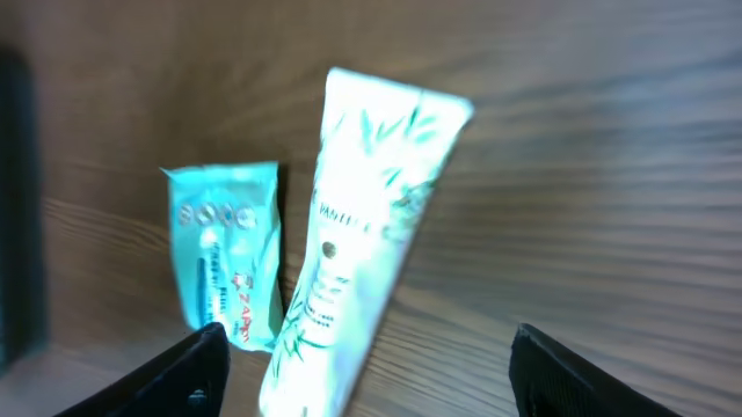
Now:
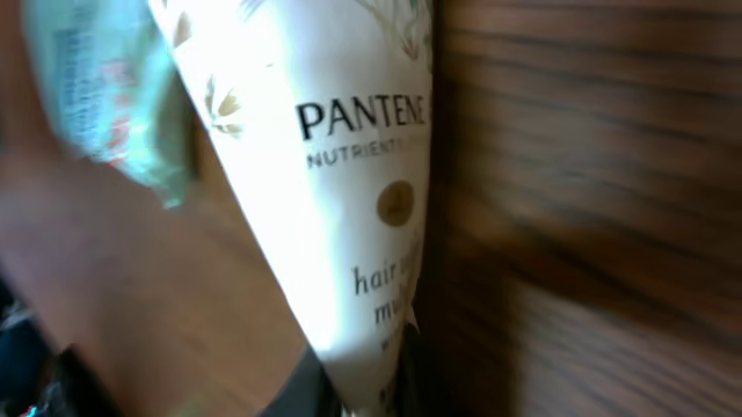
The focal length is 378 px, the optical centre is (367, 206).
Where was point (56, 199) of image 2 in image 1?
hidden
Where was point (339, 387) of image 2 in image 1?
on the gripper
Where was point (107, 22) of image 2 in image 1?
[230, 250]
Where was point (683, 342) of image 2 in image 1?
[635, 371]
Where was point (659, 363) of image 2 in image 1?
[630, 387]
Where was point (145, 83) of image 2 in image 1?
[257, 286]
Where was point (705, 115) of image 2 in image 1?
[598, 259]
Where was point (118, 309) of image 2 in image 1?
out of view
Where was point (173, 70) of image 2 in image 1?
[275, 270]
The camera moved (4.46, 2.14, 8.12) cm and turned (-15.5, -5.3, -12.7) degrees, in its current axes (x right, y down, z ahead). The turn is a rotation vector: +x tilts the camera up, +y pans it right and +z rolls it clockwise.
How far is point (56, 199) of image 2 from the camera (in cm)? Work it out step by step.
Same point in image 1: hidden, so can't triangulate
Depth by eye ≈ 32.5 cm
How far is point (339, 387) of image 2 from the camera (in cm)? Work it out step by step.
Same point in image 1: it moves with the camera, so can't triangulate
Depth by eye ≈ 6.3 cm
